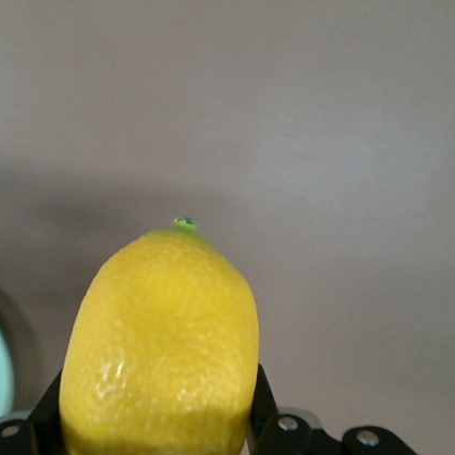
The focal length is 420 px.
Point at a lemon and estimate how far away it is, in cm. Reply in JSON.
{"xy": [159, 373], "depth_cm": 10.9}
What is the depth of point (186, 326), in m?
0.12
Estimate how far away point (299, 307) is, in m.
0.34
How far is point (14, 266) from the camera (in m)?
0.35
